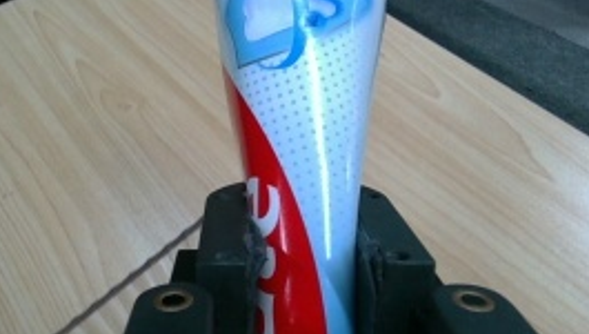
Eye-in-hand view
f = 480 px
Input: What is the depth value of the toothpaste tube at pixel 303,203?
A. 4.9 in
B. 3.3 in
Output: B.
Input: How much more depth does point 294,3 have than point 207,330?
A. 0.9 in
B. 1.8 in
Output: A.
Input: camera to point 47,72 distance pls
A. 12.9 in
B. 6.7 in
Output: A.
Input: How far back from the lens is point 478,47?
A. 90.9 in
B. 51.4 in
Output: B.
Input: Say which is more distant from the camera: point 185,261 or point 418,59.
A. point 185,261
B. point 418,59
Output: B.
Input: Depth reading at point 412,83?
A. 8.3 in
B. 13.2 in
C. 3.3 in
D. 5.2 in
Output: B.
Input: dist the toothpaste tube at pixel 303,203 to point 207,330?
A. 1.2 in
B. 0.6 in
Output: A.
